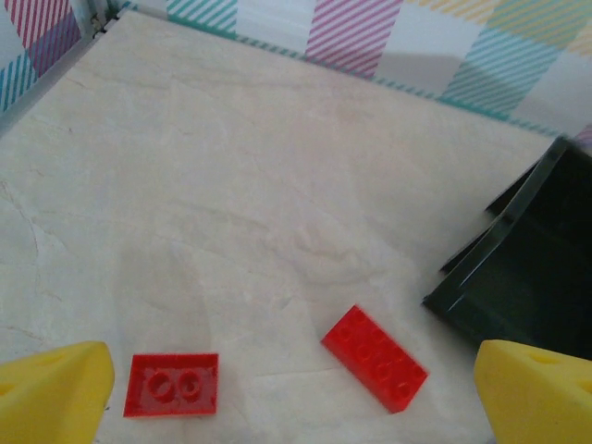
Operator: what is distance between the longer red brick seen at 375,357 and the smaller red brick seen at 171,386
Use a full sentence.
Robot: A straight line from the longer red brick seen at 375,357 to the smaller red brick seen at 171,386 would be 0.124 metres long.
Operator: Checking: how far is the longer red brick seen at 375,357 from my camera right now? Use a full sentence.
Robot: The longer red brick seen at 375,357 is at a depth of 0.230 metres.
Operator: The longer red brick seen at 375,357 — real length? Use a full sentence.
Robot: The longest side of the longer red brick seen at 375,357 is approximately 0.064 metres.
Operator: distance from camera to the smaller red brick seen at 171,386? Use a full sentence.
Robot: The z-distance from the camera to the smaller red brick seen at 171,386 is 0.201 metres.
Operator: what is distance of the black bin seen at 519,277 to the camera
Use a full sentence.
Robot: The black bin seen at 519,277 has a depth from the camera of 0.303 metres.
Operator: Before I do anything, I need to know how wide the longer red brick seen at 375,357 is. Use a full sentence.
Robot: For the longer red brick seen at 375,357, the width is 0.034 metres.
